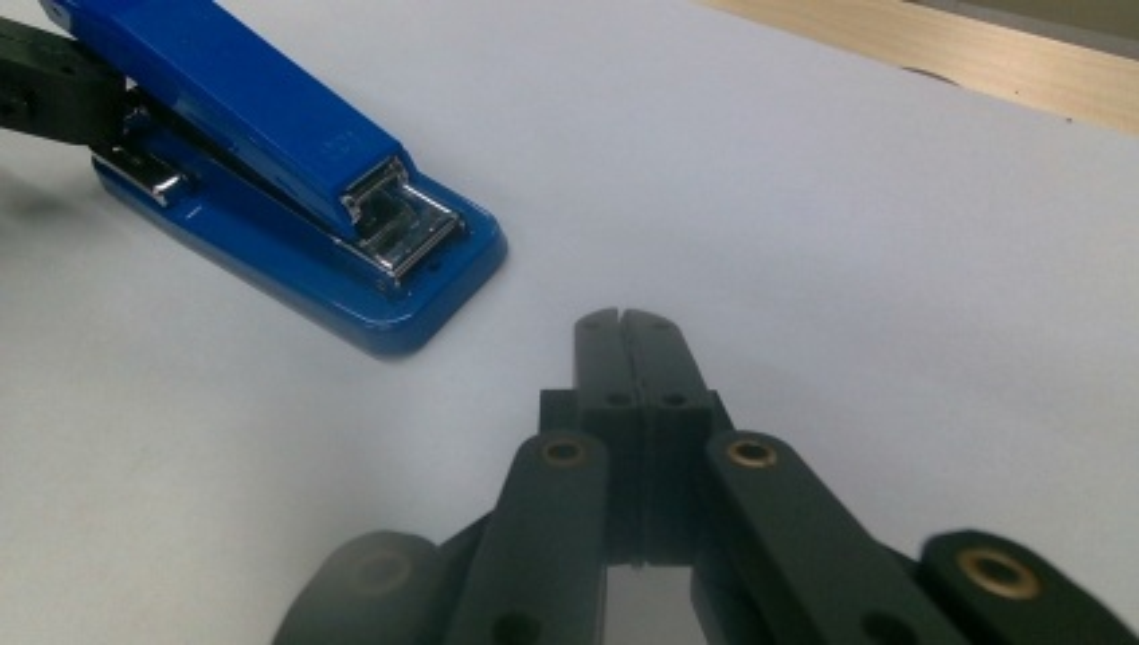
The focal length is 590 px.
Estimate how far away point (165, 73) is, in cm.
13.9
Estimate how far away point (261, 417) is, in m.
0.137
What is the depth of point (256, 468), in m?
0.130
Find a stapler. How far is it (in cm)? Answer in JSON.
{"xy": [240, 154], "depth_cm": 14.2}
